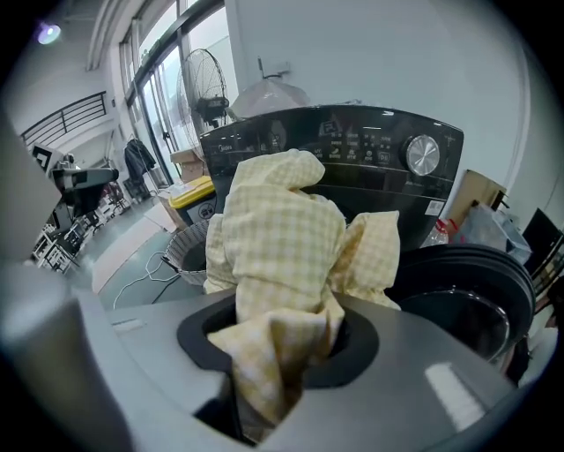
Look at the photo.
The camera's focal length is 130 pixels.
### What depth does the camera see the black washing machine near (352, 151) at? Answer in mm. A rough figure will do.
178 millimeters

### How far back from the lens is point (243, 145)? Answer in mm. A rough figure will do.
250 millimeters

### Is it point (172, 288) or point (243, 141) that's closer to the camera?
point (243, 141)

